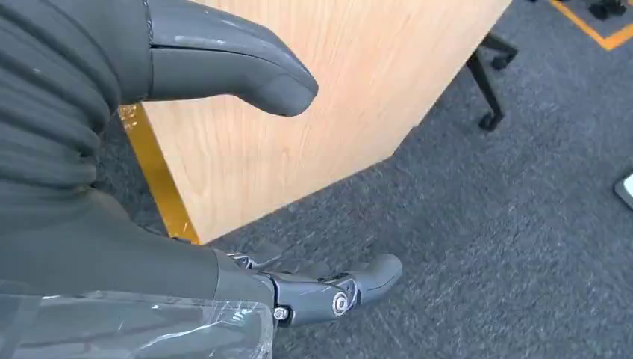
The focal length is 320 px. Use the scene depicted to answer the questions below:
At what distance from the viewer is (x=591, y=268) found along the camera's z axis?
1062 mm

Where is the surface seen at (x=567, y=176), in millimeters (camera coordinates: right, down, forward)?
(967, -21, 1233)

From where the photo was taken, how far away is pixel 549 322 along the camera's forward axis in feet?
3.057

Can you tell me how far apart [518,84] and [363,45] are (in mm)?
1294

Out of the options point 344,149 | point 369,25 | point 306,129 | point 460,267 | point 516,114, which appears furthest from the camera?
point 516,114

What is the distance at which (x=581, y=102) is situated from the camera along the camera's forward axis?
1.486 meters

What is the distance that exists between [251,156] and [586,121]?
1.592 m

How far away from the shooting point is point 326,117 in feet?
1.920

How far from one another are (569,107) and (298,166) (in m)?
1.418

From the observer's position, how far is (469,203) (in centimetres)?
104.9

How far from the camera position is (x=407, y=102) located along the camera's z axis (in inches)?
28.59

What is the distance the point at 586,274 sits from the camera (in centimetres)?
104.3

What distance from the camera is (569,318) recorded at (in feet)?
3.130

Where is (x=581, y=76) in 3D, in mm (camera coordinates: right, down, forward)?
(1314, -520, 1585)

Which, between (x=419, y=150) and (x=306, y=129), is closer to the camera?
(x=306, y=129)

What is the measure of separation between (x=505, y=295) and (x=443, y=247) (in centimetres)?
22.4

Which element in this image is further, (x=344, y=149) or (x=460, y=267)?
(x=460, y=267)

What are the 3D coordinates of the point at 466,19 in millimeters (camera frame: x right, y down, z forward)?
(255, -276, 547)

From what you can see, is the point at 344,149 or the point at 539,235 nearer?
the point at 344,149

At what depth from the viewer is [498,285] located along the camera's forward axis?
945 mm

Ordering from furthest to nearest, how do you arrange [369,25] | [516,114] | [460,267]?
[516,114] → [460,267] → [369,25]

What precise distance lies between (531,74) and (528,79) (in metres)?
0.050

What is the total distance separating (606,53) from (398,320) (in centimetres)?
197.8
